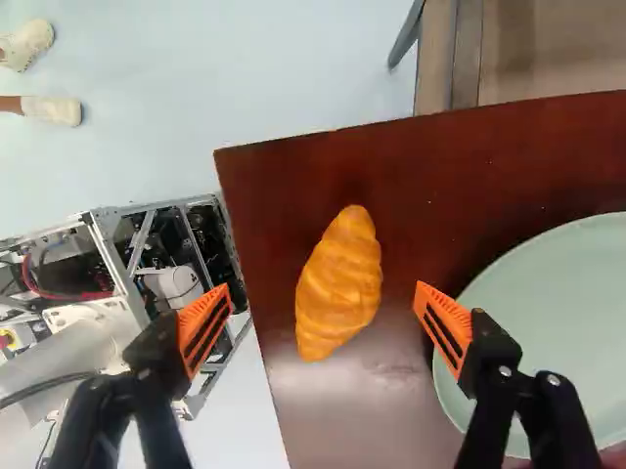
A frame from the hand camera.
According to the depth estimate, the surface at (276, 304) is 23 cm from the camera.
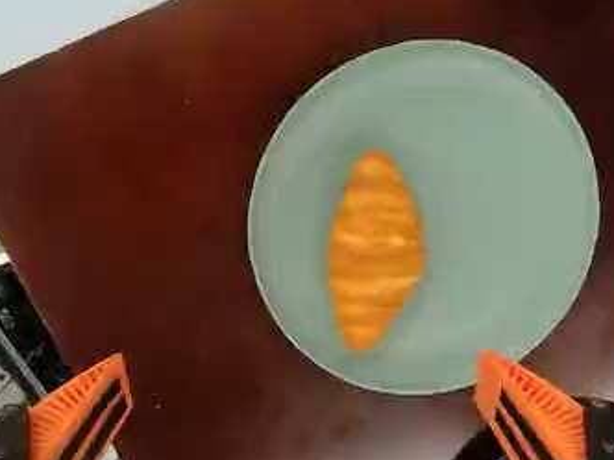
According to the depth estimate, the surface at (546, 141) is 33 cm from the camera.
